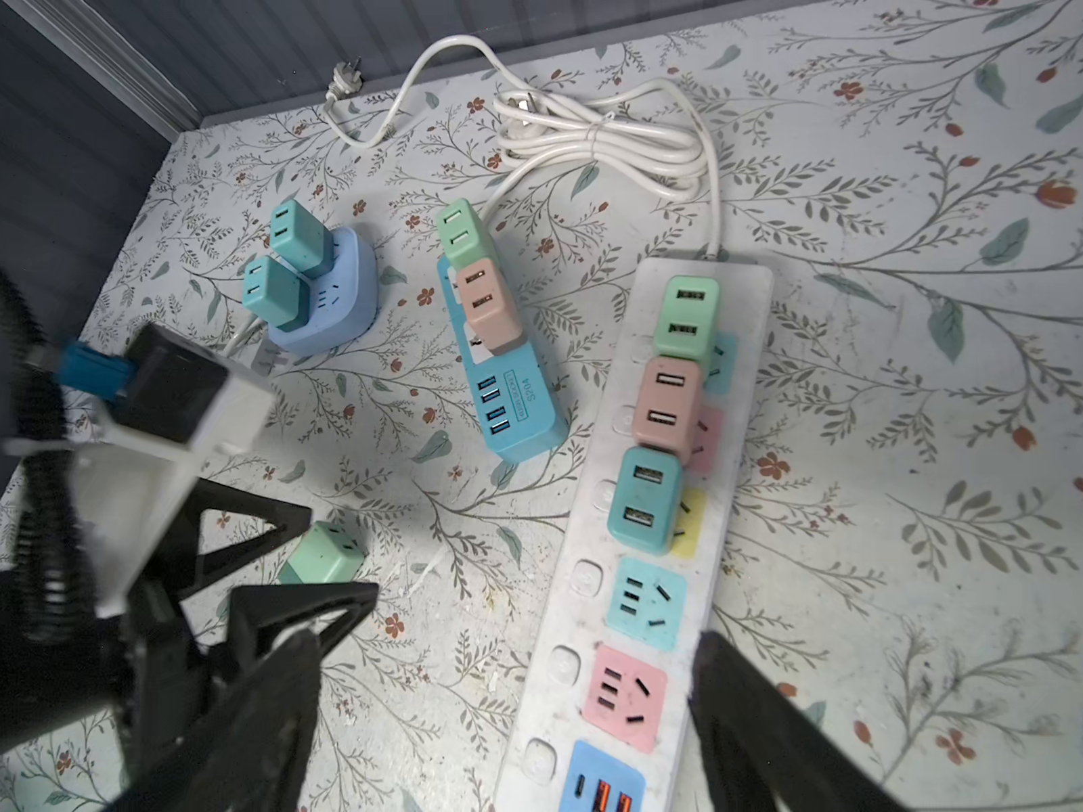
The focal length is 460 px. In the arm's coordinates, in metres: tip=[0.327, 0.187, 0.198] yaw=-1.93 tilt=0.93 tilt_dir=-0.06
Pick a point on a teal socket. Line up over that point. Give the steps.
Teal socket: at (640, 520)
Where the gripper would land: (613, 624)
Offset right in the picture ≈ 0.022 m
Offset up in the picture ≈ 0.041 m
Picture right, in the arm's axes = (cos(yaw), sin(yaw)) = (cos(-1.93), sin(-1.93)) = (-0.352, -0.936)
Picture up, in the arm's axes = (-sin(yaw), cos(yaw)) = (0.936, -0.352)
Move = offset right × picture right + offset up × picture up = 0.022 × (-0.352, -0.936) + 0.041 × (0.936, -0.352) = (0.031, -0.035) m
New position = tip + move = (0.327, 0.187) + (0.031, -0.035) = (0.358, 0.152) m
Length of the move = √(0.031² + (-0.035)²) = 0.047 m
Lined up already (within 0.02 m)? 0.047 ≥ 0.02, so no
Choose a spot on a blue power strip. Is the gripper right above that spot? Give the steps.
Blue power strip: at (523, 424)
Where the gripper would land: (613, 624)
Offset right in the picture ≈ -0.045 m
Offset up in the picture ≈ 0.106 m
Picture right, in the arm's axes = (cos(yaw), sin(yaw)) = (cos(-1.93), sin(-1.93)) = (-0.352, -0.936)
Picture up, in the arm's axes = (-sin(yaw), cos(yaw)) = (0.936, -0.352)
Move = offset right × picture right + offset up × picture up = -0.045 × (-0.352, -0.936) + 0.106 × (0.936, -0.352) = (0.115, 0.005) m
New position = tip + move = (0.327, 0.187) + (0.115, 0.005) = (0.442, 0.192) m
Length of the move = √(0.115² + 0.005²) = 0.115 m
Lined up (within 0.02 m)? 0.115 ≥ 0.02, so no
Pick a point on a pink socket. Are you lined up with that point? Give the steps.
Pink socket: at (667, 407)
Where the gripper would land: (613, 624)
Offset right in the picture ≈ 0.040 m
Offset up in the picture ≈ 0.087 m
Picture right, in the arm's axes = (cos(yaw), sin(yaw)) = (cos(-1.93), sin(-1.93)) = (-0.352, -0.936)
Picture up, in the arm's axes = (-sin(yaw), cos(yaw)) = (0.936, -0.352)
Move = offset right × picture right + offset up × picture up = 0.040 × (-0.352, -0.936) + 0.087 × (0.936, -0.352) = (0.067, -0.068) m
New position = tip + move = (0.327, 0.187) + (0.067, -0.068) = (0.394, 0.119) m
Length of the move = √(0.067² + (-0.068)²) = 0.095 m
Lined up (within 0.02 m)? 0.095 ≥ 0.02, so no
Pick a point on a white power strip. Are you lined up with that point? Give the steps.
White power strip: at (559, 695)
Where the gripper would land: (613, 624)
Offset right in the picture ≈ -0.030 m
Offset up in the picture ≈ -0.031 m
Picture right, in the arm's axes = (cos(yaw), sin(yaw)) = (cos(-1.93), sin(-1.93)) = (-0.352, -0.936)
Picture up, in the arm's axes = (-sin(yaw), cos(yaw)) = (0.936, -0.352)
Move = offset right × picture right + offset up × picture up = -0.030 × (-0.352, -0.936) + (-0.031) × (0.936, -0.352) = (-0.018, 0.039) m
New position = tip + move = (0.327, 0.187) + (-0.018, 0.039) = (0.309, 0.226) m
Length of the move = √((-0.018)² + 0.039²) = 0.043 m
Lined up (within 0.02 m)? 0.043 ≥ 0.02, so no
